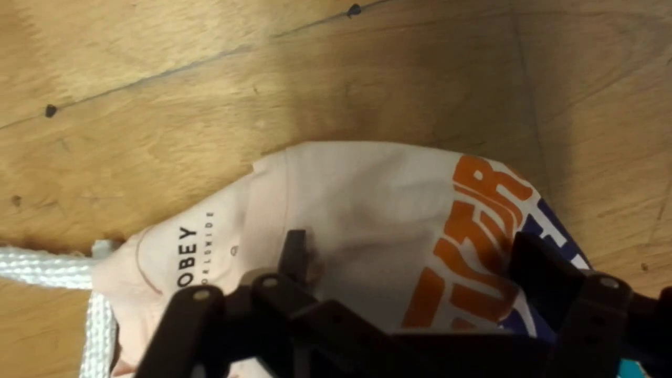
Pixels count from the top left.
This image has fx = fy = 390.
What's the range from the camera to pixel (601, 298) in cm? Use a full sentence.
The distance between the camera and pixel (601, 298) comes out to 10.7 cm.
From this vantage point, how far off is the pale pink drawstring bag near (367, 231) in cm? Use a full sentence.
The distance from the camera to the pale pink drawstring bag near (367, 231) is 15.4 cm.
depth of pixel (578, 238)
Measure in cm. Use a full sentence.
Relative to the camera, pixel (578, 238) sits at a depth of 20.1 cm.
